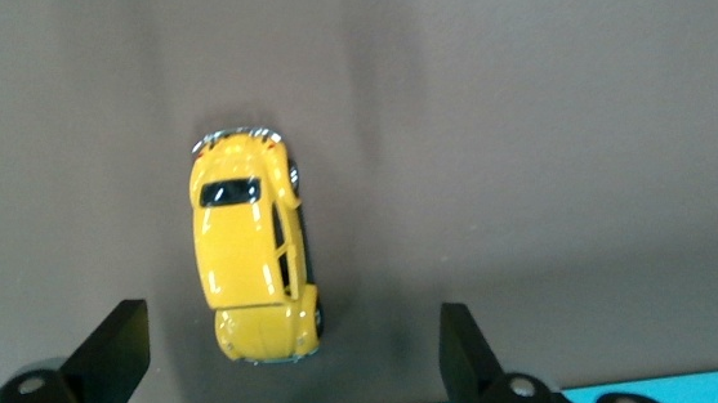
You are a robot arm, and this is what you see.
- how wide would u say the yellow beetle car is
[cm] Round it.
= 5
- The yellow beetle car — how long is it, in cm? Round it.
= 11
